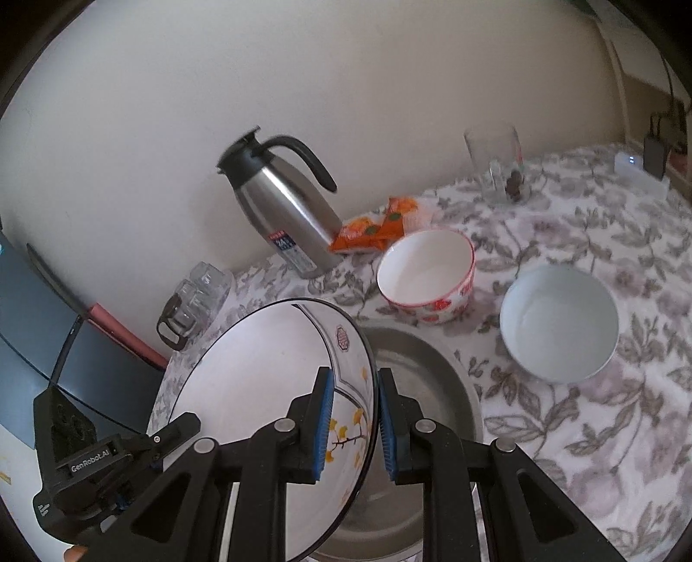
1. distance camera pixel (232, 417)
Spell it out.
Eighteen centimetres.
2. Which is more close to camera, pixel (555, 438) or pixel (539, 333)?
Pixel (555, 438).
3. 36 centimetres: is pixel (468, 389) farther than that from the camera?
Nope.
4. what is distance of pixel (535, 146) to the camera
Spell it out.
Thirty-six centimetres.
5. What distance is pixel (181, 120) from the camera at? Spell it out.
Thirty-eight centimetres.
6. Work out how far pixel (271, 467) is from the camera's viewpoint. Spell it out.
Six centimetres.
